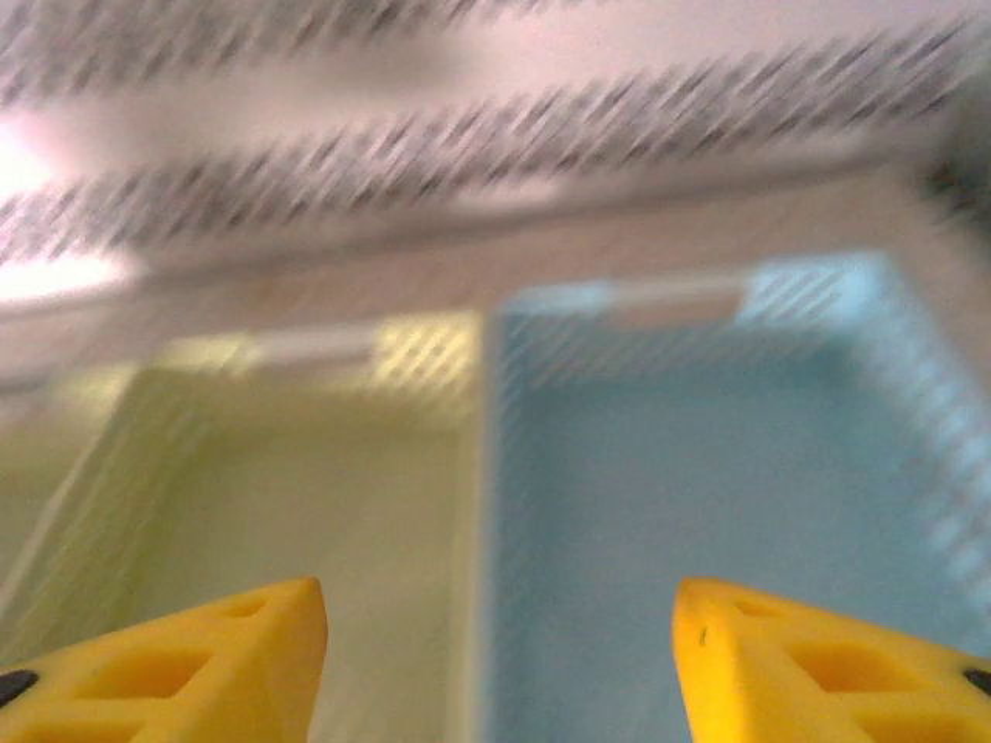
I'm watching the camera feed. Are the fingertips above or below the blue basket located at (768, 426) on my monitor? below
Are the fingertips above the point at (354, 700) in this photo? yes
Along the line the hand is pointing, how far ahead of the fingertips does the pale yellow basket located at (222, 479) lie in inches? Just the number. 10.2
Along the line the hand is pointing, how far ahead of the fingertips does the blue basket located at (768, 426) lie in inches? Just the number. 9.2
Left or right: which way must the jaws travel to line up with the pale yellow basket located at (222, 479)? left
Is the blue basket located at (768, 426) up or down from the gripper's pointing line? down
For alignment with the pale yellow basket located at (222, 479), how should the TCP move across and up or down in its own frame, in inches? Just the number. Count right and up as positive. (-7.0, -6.2)
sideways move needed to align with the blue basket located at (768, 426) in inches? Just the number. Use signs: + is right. 6.2
